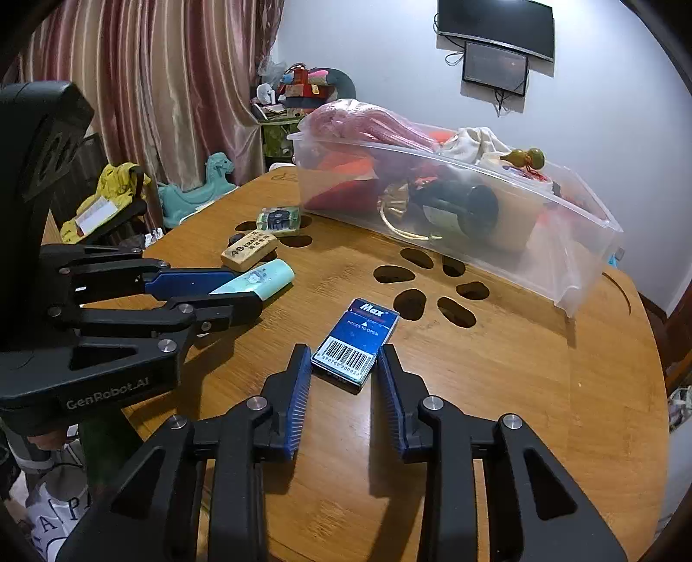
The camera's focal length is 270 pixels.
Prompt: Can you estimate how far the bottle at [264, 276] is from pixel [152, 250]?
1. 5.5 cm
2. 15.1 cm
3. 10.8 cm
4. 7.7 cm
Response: 2. 15.1 cm

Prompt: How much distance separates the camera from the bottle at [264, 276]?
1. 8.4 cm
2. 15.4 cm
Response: 2. 15.4 cm

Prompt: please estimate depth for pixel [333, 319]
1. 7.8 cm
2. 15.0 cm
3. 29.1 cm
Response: 2. 15.0 cm

